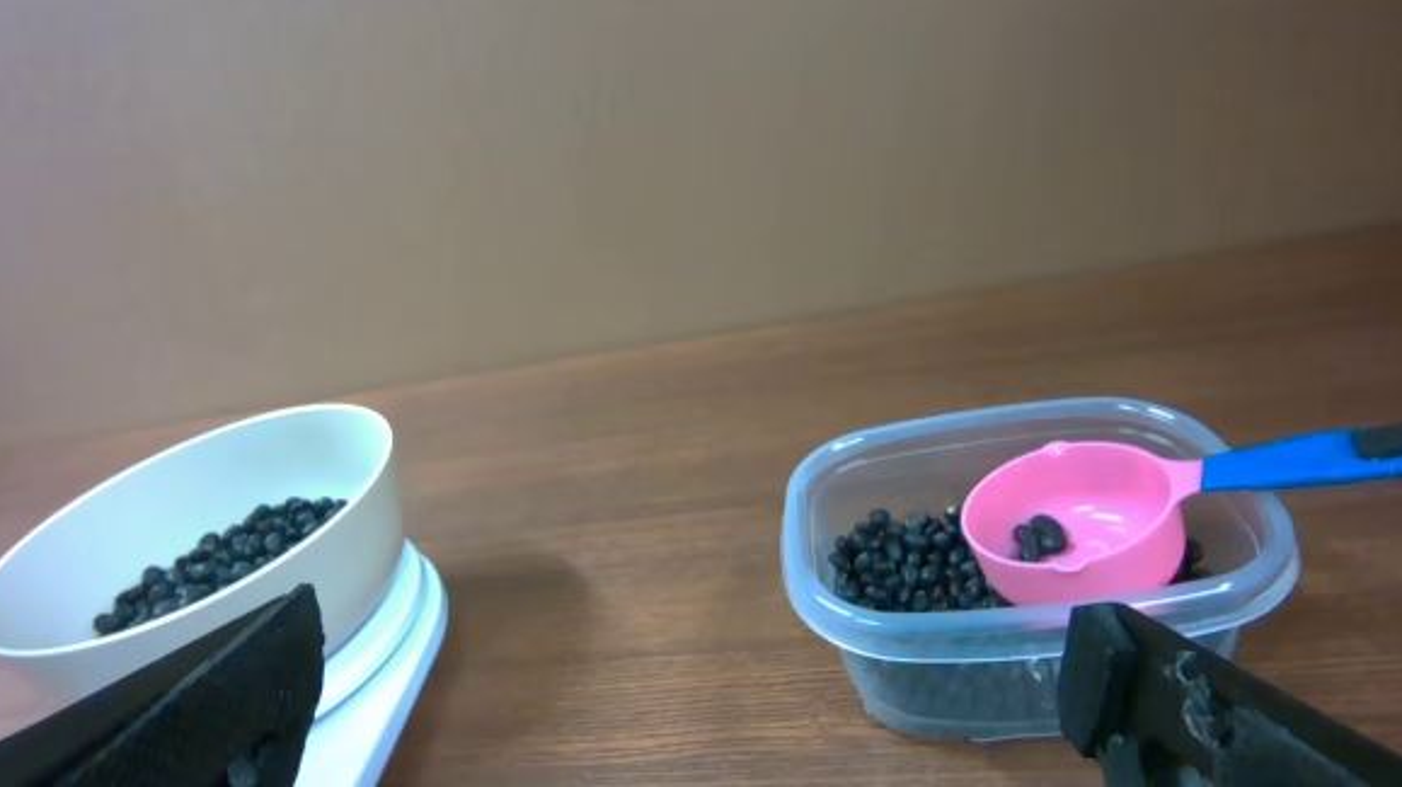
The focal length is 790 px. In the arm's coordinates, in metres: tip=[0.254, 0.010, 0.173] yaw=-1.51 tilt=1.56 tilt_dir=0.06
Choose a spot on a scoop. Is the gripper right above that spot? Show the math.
Scoop: pixel (1102, 485)
Where the gripper would land: below the image
Offset right in the image ≈ 0.129 m
Offset up in the image ≈ 0.181 m
Image right, in the arm's axes = (cos(yaw), sin(yaw)) = (cos(-1.51), sin(-1.51)) = (0.061, -0.998)
Image up, in the arm's axes = (-sin(yaw), cos(yaw)) = (0.998, 0.061)
Move = offset right × image right + offset up × image up = 0.129 × (0.061, -0.998) + 0.181 × (0.998, 0.061) = (0.189, -0.118) m
New position = tip + move = (0.254, 0.010) + (0.189, -0.118) = (0.443, -0.108) m
Length of the move = √(0.189² + (-0.118)²) = 0.223 m
Lined up (within 0.02 m)? 0.223 ≥ 0.02, so no
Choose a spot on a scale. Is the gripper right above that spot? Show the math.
Scale: pixel (381, 664)
Where the gripper would land: below the image
Offset right in the image ≈ -0.174 m
Offset up in the image ≈ 0.170 m
Image right, in the arm's axes = (cos(yaw), sin(yaw)) = (cos(-1.51), sin(-1.51)) = (0.061, -0.998)
Image up, in the arm's axes = (-sin(yaw), cos(yaw)) = (0.998, 0.061)
Move = offset right × image right + offset up × image up = -0.174 × (0.061, -0.998) + 0.170 × (0.998, 0.061) = (0.159, 0.184) m
New position = tip + move = (0.254, 0.010) + (0.159, 0.184) = (0.413, 0.194) m
Length of the move = √(0.159² + 0.184²) = 0.243 m
Lined up (within 0.02 m)? 0.243 ≥ 0.02, so no
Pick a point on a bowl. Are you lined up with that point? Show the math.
Bowl: pixel (311, 451)
Where the gripper would land: below the image
Offset right in the image ≈ -0.234 m
Offset up in the image ≈ 0.277 m
Image right, in the arm's axes = (cos(yaw), sin(yaw)) = (cos(-1.51), sin(-1.51)) = (0.061, -0.998)
Image up, in the arm's axes = (-sin(yaw), cos(yaw)) = (0.998, 0.061)
Move = offset right × image right + offset up × image up = -0.234 × (0.061, -0.998) + 0.277 × (0.998, 0.061) = (0.262, 0.250) m
New position = tip + move = (0.254, 0.010) + (0.262, 0.250) = (0.516, 0.260) m
Length of the move = √(0.262² + 0.250²) = 0.362 m
Lined up (within 0.02 m)? 0.362 ≥ 0.02, so no
